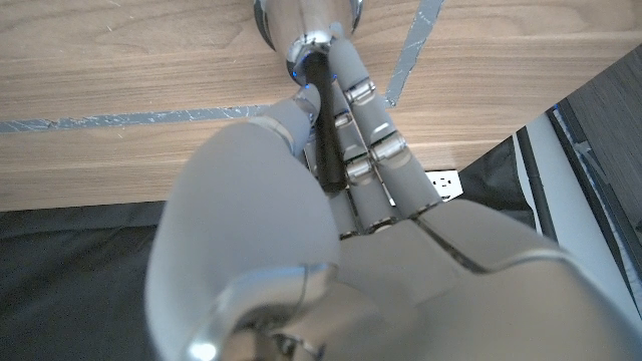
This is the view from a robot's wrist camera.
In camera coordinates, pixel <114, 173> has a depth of 368 millimeters.
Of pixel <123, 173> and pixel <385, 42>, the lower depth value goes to pixel <385, 42>.
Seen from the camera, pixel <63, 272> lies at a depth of 460 millimeters.
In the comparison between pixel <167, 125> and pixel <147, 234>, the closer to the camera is pixel <167, 125>.
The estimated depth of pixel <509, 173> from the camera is 505 millimeters.
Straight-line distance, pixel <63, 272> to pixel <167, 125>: 455 millimeters.
